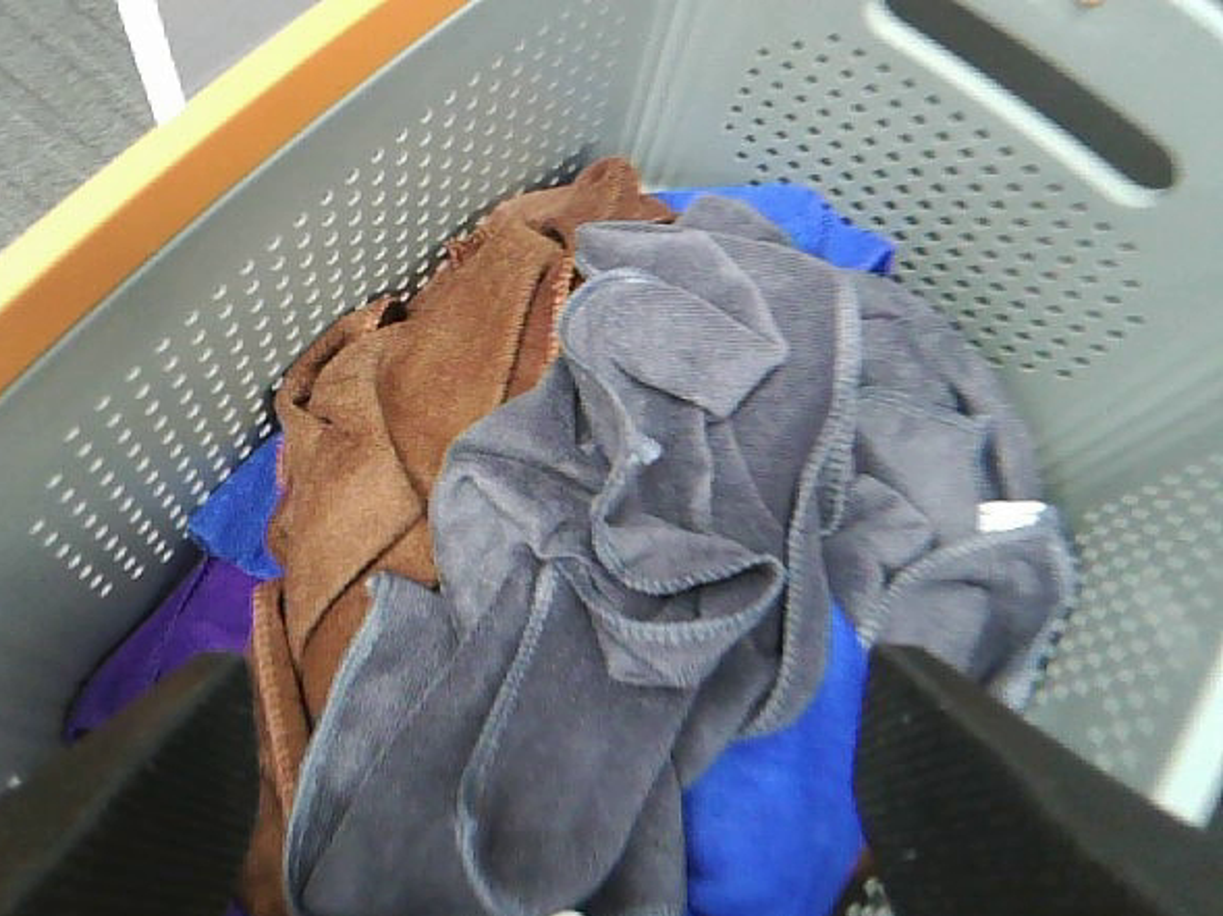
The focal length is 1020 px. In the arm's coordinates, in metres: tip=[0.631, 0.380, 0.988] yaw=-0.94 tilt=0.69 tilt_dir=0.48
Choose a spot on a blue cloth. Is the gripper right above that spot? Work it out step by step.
Blue cloth: at (767, 852)
Spot straight below the gripper: (464, 761)
Error right in the image ≈ 0.090 m
Error up in the image ≈ -0.023 m
Image right, in the arm's axes = (cos(yaw), sin(yaw)) = (cos(-0.94), sin(-0.94)) = (0.590, -0.808)
Image up, in the arm's axes = (-sin(yaw), cos(yaw)) = (0.808, 0.590)
Move = error right × image right + error up × image up = 0.090 × (0.590, -0.808) + (-0.023) × (0.808, 0.590) = (0.035, -0.086) m
Goal = tip + move = (0.631, 0.380) + (0.035, -0.086) = (0.666, 0.294) m
Length of the move = √(0.035² + (-0.086)²) = 0.093 m
Lined up (within 0.02 m)? 0.093 ≥ 0.02, so no
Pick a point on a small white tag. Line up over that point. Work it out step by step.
Small white tag: at (1014, 516)
Spot straight below the gripper: (464, 761)
Error right in the image ≈ 0.193 m
Error up in the image ≈ 0.087 m
Image right, in the arm's axes = (cos(yaw), sin(yaw)) = (cos(-0.94), sin(-0.94)) = (0.590, -0.808)
Image up, in the arm's axes = (-sin(yaw), cos(yaw)) = (0.808, 0.590)
Move = error right × image right + error up × image up = 0.193 × (0.590, -0.808) + 0.087 × (0.808, 0.590) = (0.184, -0.105) m
Goal = tip + move = (0.631, 0.380) + (0.184, -0.105) = (0.815, 0.275) m
Length of the move = √(0.184² + (-0.105)²) = 0.212 m
Lined up before the move (within 0.02 m)? 0.212 ≥ 0.02, so no
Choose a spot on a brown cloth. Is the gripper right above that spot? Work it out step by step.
Brown cloth: at (393, 437)
Spot straight below the gripper: (464, 761)
Error right in the image ≈ -0.024 m
Error up in the image ≈ 0.102 m
Image right, in the arm's axes = (cos(yaw), sin(yaw)) = (cos(-0.94), sin(-0.94)) = (0.590, -0.808)
Image up, in the arm's axes = (-sin(yaw), cos(yaw)) = (0.808, 0.590)
Move = error right × image right + error up × image up = -0.024 × (0.590, -0.808) + 0.102 × (0.808, 0.590) = (0.068, 0.080) m
Goal = tip + move = (0.631, 0.380) + (0.068, 0.080) = (0.699, 0.460) m
Length of the move = √(0.068² + 0.080²) = 0.105 m
Lined up (within 0.02 m)? 0.105 ≥ 0.02, so no
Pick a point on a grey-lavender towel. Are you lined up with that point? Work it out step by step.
Grey-lavender towel: at (702, 563)
Spot straight below the gripper: (464, 761)
Error right in the image ≈ 0.072 m
Error up in the image ≈ 0.060 m
Image right, in the arm's axes = (cos(yaw), sin(yaw)) = (cos(-0.94), sin(-0.94)) = (0.590, -0.808)
Image up, in the arm's axes = (-sin(yaw), cos(yaw)) = (0.808, 0.590)
Move = error right × image right + error up × image up = 0.072 × (0.590, -0.808) + 0.060 × (0.808, 0.590) = (0.091, -0.023) m
Goal = tip + move = (0.631, 0.380) + (0.091, -0.023) = (0.722, 0.357) m
Length of the move = √(0.091² + (-0.023)²) = 0.094 m
Lined up (within 0.02 m)? 0.094 ≥ 0.02, so no
